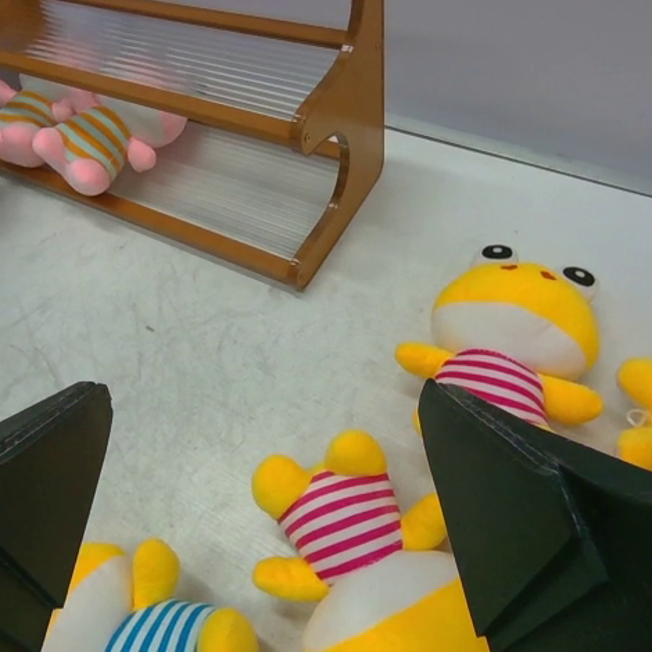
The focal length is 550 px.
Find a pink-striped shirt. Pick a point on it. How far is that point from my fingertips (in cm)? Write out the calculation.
Where the fingertips would meet: pixel (254, 386), depth ≈ 14.9 cm
Pink-striped shirt: pixel (343, 526), depth ≈ 34.7 cm
Forward = object depth − fingertip depth = 34.7 − 14.9 = 19.8 cm
Right of the fingertips ≈ 5.3 cm
Down from the fingertips ≈ 11.5 cm
Straight-line distance = √(forward² + right² + down²) = √(19.8² + 5.3² + 11.5²) = 23.5 cm
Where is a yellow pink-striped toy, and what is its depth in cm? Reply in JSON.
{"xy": [389, 593], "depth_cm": 31.3}
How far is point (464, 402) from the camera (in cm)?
12.3
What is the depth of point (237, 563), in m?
0.41
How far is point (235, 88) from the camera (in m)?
0.48
